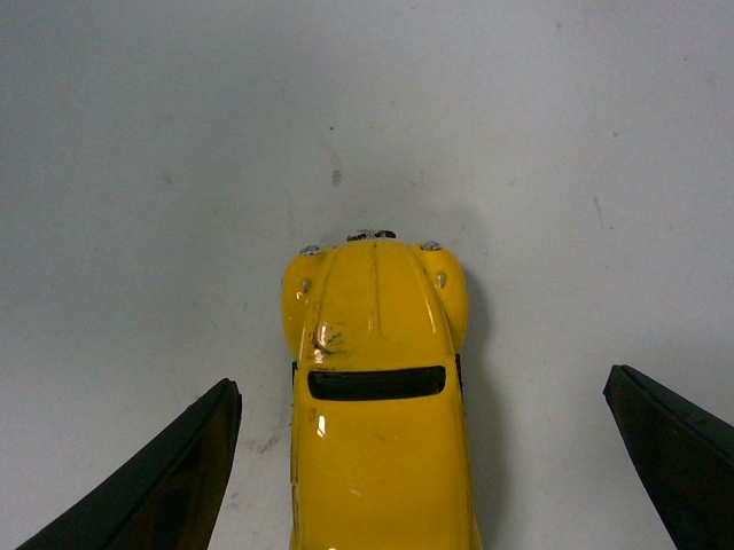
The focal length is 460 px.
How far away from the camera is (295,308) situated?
0.11 m

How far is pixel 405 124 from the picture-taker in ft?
0.50

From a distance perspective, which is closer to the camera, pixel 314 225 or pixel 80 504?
pixel 80 504

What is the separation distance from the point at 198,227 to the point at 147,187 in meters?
0.02

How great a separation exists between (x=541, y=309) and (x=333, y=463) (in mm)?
83

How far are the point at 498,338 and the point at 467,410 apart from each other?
2.4 centimetres

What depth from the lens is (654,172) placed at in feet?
0.51

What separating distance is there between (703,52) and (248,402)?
20.0 centimetres

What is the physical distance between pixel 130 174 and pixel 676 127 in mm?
185

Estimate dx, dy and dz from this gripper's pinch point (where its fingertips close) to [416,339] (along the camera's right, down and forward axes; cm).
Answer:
(0.3, -0.9, 0.4)

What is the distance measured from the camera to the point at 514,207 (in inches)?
5.87

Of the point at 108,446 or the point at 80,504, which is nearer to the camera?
the point at 80,504

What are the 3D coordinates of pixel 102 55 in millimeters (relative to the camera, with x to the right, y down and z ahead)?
(-91, -77, 155)

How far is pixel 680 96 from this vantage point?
16.1 cm

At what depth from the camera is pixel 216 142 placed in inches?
5.86

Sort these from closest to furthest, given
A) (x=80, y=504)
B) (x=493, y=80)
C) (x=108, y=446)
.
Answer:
(x=80, y=504) < (x=108, y=446) < (x=493, y=80)

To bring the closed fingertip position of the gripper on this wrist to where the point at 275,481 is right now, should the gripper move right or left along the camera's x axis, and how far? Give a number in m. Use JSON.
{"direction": "left", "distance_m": 0.033}

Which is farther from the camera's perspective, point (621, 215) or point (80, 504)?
point (621, 215)

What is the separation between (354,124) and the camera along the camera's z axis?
0.501ft

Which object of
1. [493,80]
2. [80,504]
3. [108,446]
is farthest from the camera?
[493,80]

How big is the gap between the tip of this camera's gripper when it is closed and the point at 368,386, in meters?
0.008

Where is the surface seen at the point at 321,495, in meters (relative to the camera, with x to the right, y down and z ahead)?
(-0.009, 0.045, 0.094)

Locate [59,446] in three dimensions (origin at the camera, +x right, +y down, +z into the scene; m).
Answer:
(-0.087, 0.047, 0.128)

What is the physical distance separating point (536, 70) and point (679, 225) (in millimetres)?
72

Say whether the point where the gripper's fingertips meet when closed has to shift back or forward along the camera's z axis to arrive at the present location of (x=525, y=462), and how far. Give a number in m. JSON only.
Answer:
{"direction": "forward", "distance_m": 0.032}

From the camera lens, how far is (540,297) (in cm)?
14.3

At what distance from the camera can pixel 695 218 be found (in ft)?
0.49
